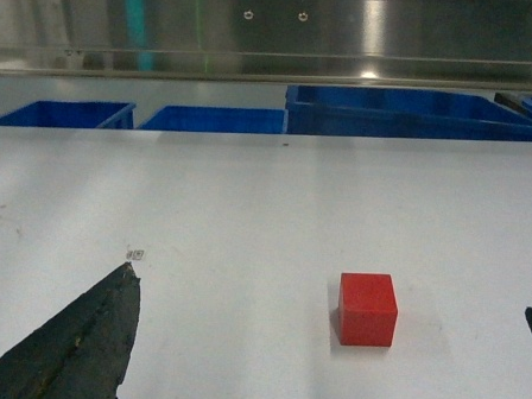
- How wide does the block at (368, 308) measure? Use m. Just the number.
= 0.038
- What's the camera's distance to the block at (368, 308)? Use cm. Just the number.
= 31.3
